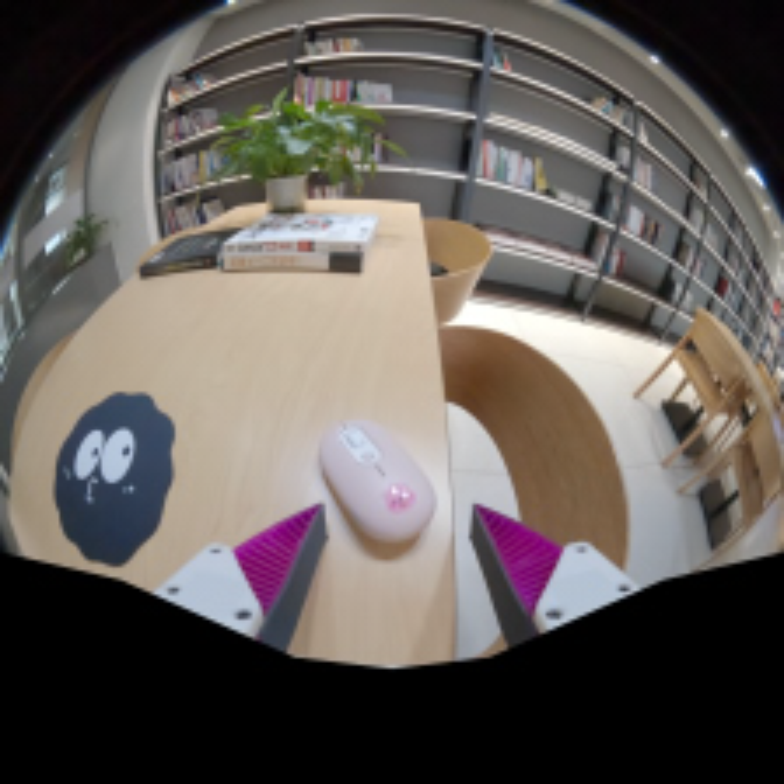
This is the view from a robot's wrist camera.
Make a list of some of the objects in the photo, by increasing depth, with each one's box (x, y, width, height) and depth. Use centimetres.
1. pink computer mouse: [318, 420, 120, 122], 18.6 cm
2. wooden chair: [441, 326, 189, 241], 33.5 cm
3. book: [220, 252, 144, 21], 45.4 cm
4. book: [224, 214, 154, 42], 47.4 cm
5. book: [140, 231, 94, 45], 47.4 cm
6. wooden chair: [424, 217, 70, 109], 87.5 cm

